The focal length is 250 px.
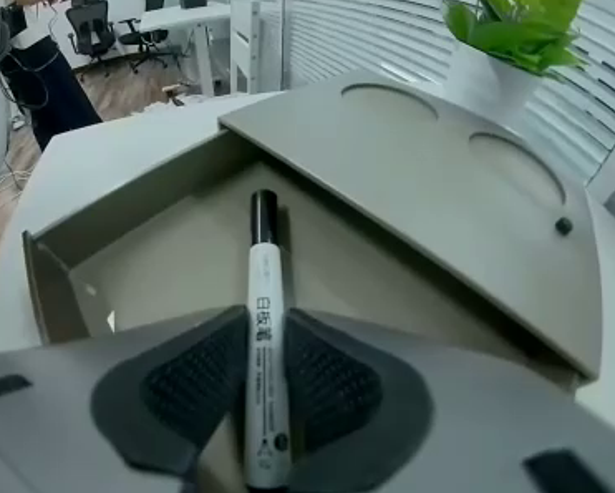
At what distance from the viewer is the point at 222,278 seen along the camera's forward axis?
0.132 m

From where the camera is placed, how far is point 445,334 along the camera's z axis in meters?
0.125

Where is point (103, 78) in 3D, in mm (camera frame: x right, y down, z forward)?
(-2152, -1680, 1715)

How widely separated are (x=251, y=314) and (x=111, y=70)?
3391mm

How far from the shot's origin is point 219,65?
191.1 cm

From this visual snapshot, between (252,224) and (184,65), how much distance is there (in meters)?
2.383

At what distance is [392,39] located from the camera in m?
0.426

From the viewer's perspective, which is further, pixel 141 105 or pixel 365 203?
pixel 141 105

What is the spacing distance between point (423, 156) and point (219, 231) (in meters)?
0.132

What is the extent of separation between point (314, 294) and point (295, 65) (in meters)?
1.027

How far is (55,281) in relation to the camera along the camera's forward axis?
9.7 centimetres

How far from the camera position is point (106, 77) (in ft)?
5.683

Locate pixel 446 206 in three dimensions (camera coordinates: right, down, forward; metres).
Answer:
(0.069, -0.017, 0.116)

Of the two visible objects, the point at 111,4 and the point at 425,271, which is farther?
the point at 111,4

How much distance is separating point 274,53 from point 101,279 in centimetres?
111.7

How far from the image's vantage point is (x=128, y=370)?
0.057 meters

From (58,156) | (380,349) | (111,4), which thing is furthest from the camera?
(111,4)

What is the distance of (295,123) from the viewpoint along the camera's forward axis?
0.146 metres

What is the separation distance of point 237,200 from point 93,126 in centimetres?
22.2

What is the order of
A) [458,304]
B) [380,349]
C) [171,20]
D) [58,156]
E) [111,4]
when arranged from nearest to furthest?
[380,349], [458,304], [58,156], [171,20], [111,4]

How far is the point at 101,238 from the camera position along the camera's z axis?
0.123 meters

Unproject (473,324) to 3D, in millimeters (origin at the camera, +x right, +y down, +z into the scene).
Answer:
(90, 45, 128)

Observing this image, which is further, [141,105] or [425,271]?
[141,105]
